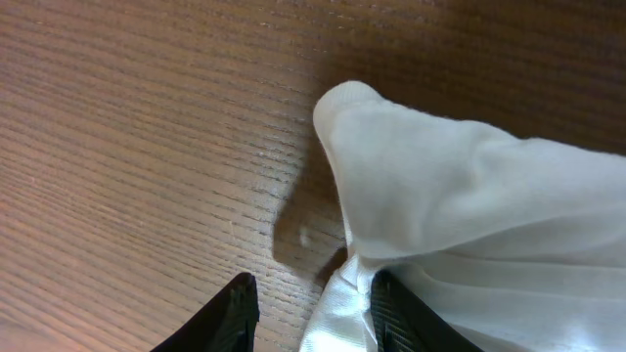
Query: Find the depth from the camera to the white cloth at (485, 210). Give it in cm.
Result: 8.1cm
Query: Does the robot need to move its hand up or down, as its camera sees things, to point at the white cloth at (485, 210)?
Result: Up
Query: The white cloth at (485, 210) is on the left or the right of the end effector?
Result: Right
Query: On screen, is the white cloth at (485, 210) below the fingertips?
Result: No
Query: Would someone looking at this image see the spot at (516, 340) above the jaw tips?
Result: No
